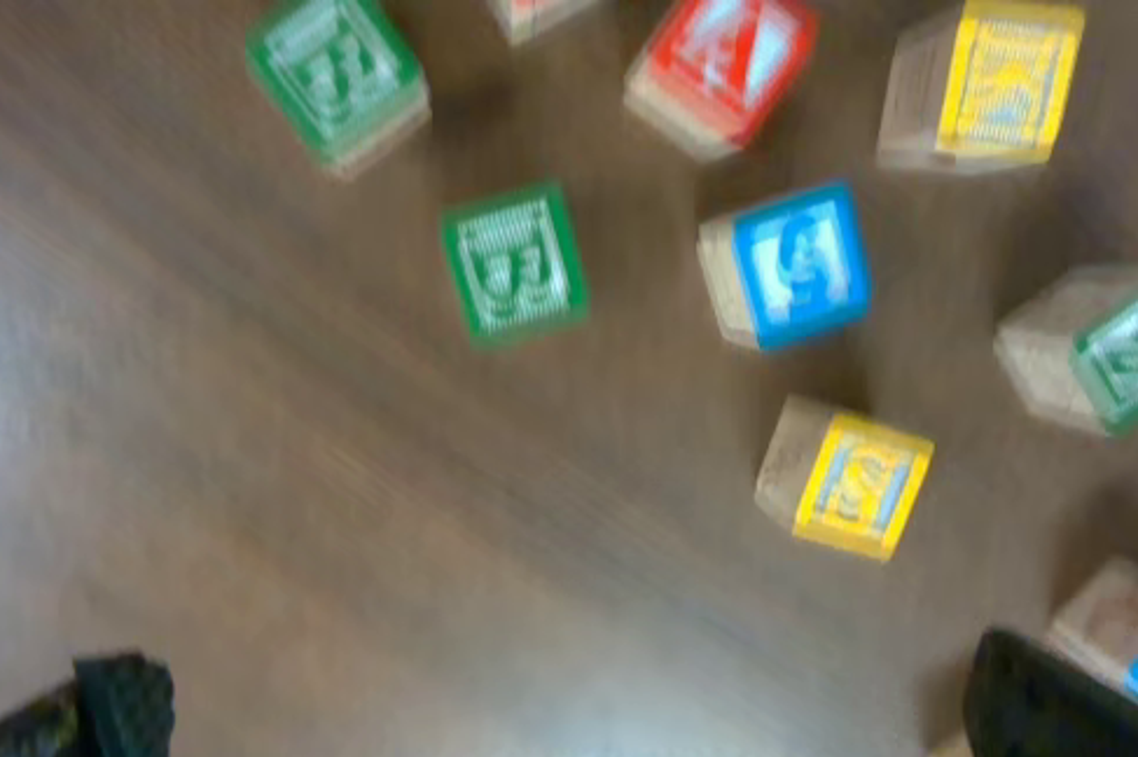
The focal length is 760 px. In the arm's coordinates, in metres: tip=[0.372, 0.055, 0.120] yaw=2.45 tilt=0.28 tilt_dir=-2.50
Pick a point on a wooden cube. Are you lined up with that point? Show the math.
Wooden cube: at (1097, 346)
Going straight down, the gripper lands at: (512, 455)
Error right in the image ≈ 0.150 m
Error up in the image ≈ 0.036 m
Image right, in the arm's axes = (cos(yaw), sin(yaw)) = (cos(2.45), sin(2.45)) = (-0.770, 0.638)
Image up, in the arm's axes = (-sin(yaw), cos(yaw)) = (-0.638, -0.770)
Move = error right · image right + error up · image up = 0.150 · (-0.770, 0.638) + 0.036 · (-0.638, -0.770) = (-0.138, 0.068) m
New position = tip + move = (0.372, 0.055) + (-0.138, 0.068) = (0.234, 0.123) m
Distance to move = √((-0.138)² + 0.068²) = 0.154 m
Lined up (within 0.02 m)? 0.154 ≥ 0.02, so no
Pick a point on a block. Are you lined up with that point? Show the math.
Block: at (982, 61)
Going straight down, the gripper lands at: (512, 455)
Error right in the image ≈ 0.109 m
Error up in the image ≈ 0.103 m
Image right, in the arm's axes = (cos(yaw), sin(yaw)) = (cos(2.45), sin(2.45)) = (-0.770, 0.638)
Image up, in the arm's axes = (-sin(yaw), cos(yaw)) = (-0.638, -0.770)
Move = error right · image right + error up · image up = 0.109 · (-0.770, 0.638) + 0.103 · (-0.638, -0.770) = (-0.150, -0.010) m
New position = tip + move = (0.372, 0.055) + (-0.150, -0.010) = (0.222, 0.045) m
Distance to move = √((-0.150)² + (-0.010)²) = 0.150 m
Lined up (within 0.02 m)? 0.150 ≥ 0.02, so no
